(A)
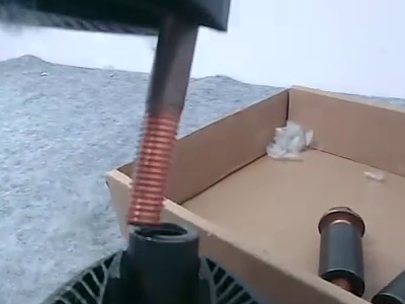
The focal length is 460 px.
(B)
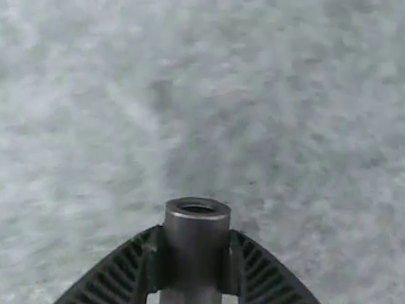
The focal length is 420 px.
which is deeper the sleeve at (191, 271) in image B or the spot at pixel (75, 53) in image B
the spot at pixel (75, 53) in image B
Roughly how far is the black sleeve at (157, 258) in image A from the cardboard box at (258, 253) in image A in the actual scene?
61 millimeters
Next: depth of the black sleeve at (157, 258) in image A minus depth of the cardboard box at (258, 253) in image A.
-52 millimeters
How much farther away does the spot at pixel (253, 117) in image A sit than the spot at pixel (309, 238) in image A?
65 millimeters
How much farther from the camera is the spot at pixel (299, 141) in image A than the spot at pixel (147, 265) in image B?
198 millimeters
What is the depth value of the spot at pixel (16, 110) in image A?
467 millimeters
